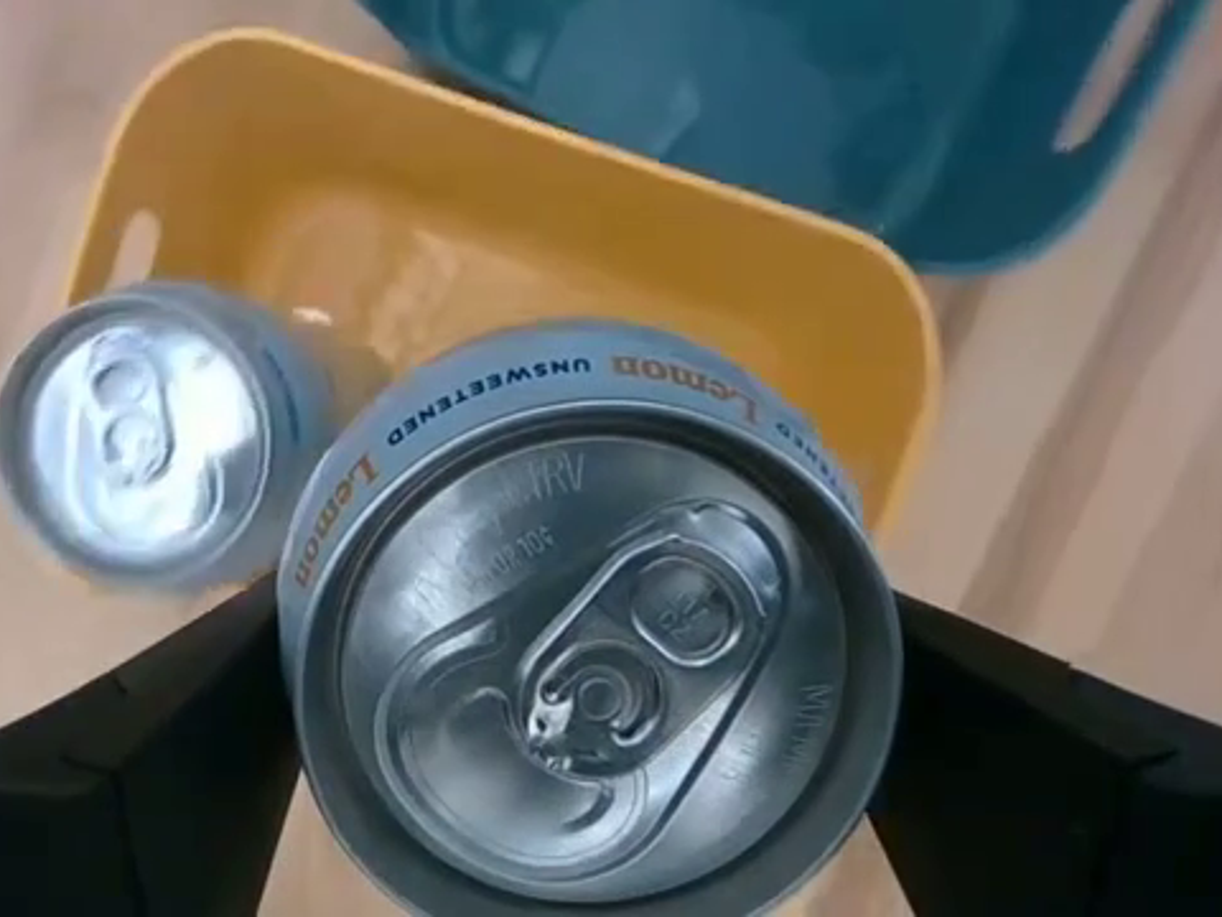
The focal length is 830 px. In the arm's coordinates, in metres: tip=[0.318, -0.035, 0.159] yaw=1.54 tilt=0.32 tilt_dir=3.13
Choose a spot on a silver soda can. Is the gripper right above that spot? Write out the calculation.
Silver soda can: at (589, 615)
Where the gripper would land: (579, 610)
Error right in the image ≈ -0.002 m
Error up in the image ≈ 0.006 m
Image right, in the arm's axes = (cos(yaw), sin(yaw)) = (cos(1.54), sin(1.54)) = (0.031, 1.000)
Image up, in the arm's axes = (-sin(yaw), cos(yaw)) = (-1.000, 0.031)
Move = error right · image right + error up · image up = -0.002 · (0.031, 1.000) + 0.006 · (-1.000, 0.031) = (-0.006, -0.002) m
New position = tip + move = (0.318, -0.035) + (-0.006, -0.002) = (0.312, -0.037) m
Distance to move = √((-0.006)² + (-0.002)²) = 0.006 m
Lined up (within 0.02 m)? 0.006 < 0.02, so yes
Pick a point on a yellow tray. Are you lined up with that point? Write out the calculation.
Yellow tray: at (413, 217)
Where the gripper would land: (579, 610)
Error right in the image ≈ -0.041 m
Error up in the image ≈ 0.095 m
Image right, in the arm's axes = (cos(yaw), sin(yaw)) = (cos(1.54), sin(1.54)) = (0.031, 1.000)
Image up, in the arm's axes = (-sin(yaw), cos(yaw)) = (-1.000, 0.031)
Move = error right · image right + error up · image up = -0.041 · (0.031, 1.000) + 0.095 · (-1.000, 0.031) = (-0.096, -0.038) m
New position = tip + move = (0.318, -0.035) + (-0.096, -0.038) = (0.222, -0.073) m
Distance to move = √((-0.096)² + (-0.038)²) = 0.103 m
Lined up (within 0.02 m)? 0.103 ≥ 0.02, so no
